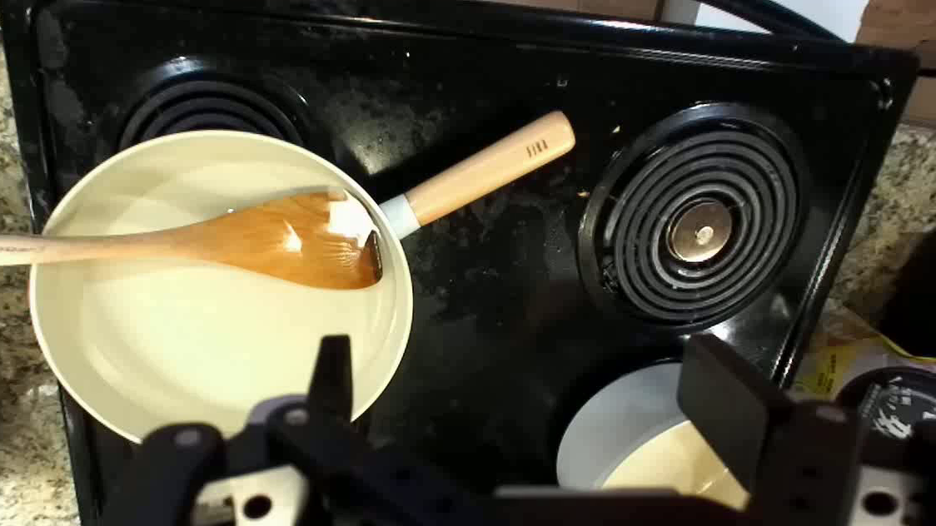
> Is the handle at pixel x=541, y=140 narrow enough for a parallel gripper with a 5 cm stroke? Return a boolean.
true
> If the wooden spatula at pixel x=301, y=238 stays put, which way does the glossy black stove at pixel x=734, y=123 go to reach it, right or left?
left
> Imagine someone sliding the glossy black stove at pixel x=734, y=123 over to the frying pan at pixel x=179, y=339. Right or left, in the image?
left
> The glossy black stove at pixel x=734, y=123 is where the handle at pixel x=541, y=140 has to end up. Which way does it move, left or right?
right
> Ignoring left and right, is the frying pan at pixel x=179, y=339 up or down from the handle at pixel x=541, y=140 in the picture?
down
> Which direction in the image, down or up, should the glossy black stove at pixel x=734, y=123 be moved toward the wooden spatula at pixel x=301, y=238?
down
